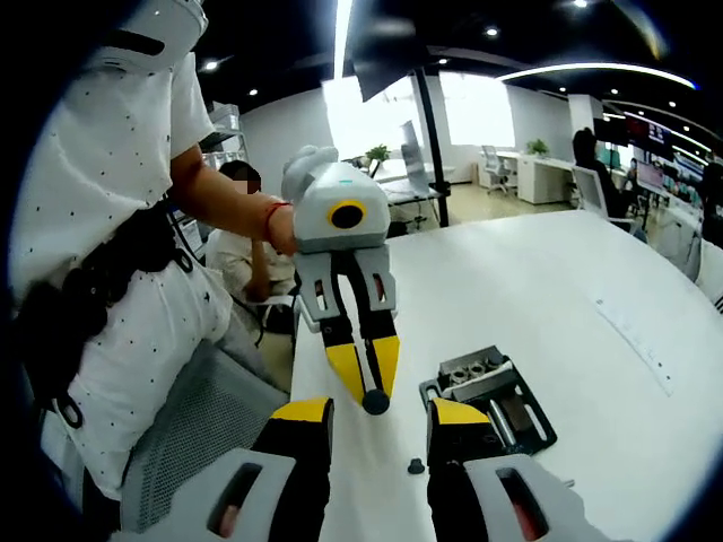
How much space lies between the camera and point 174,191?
264 millimetres

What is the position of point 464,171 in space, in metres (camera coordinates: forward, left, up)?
(3.541, -1.584, 1.934)

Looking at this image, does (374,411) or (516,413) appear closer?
(374,411)

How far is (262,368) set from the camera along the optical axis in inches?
14.19

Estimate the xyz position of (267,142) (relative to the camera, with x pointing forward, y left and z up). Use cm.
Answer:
(305.2, 165.0, 224.4)

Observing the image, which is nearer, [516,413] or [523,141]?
[516,413]

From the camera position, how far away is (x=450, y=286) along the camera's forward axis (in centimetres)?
47.3

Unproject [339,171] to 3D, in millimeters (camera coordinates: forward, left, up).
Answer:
(162, 24, 84)

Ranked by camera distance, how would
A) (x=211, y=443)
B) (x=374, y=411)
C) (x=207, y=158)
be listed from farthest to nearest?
(x=207, y=158)
(x=211, y=443)
(x=374, y=411)

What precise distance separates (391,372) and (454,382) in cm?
11.9

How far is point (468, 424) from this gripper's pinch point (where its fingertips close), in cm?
6.2

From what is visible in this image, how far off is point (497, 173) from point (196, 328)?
12.441 feet

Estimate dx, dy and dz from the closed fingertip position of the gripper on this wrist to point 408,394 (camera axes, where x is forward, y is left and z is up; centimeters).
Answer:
(16.9, -4.5, -8.5)

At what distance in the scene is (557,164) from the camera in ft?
6.712

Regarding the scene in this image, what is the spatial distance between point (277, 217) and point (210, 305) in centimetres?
14.2

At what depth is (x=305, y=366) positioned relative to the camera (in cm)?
36.7

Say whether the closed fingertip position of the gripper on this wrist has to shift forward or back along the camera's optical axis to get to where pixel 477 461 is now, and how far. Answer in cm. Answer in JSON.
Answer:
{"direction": "back", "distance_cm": 7.4}

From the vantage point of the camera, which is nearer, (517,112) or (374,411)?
(374,411)

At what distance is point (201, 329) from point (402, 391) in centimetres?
27.3

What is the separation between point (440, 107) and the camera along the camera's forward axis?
295.6 cm

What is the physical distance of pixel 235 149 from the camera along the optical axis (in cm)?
233.2

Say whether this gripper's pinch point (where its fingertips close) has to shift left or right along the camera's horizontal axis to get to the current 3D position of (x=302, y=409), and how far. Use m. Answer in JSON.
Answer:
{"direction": "left", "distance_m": 0.032}

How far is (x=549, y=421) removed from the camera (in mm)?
198

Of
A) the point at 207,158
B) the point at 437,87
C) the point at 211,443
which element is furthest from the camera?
the point at 437,87

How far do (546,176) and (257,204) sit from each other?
3526 millimetres

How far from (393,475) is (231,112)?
3.184 meters

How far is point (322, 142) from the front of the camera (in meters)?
3.177
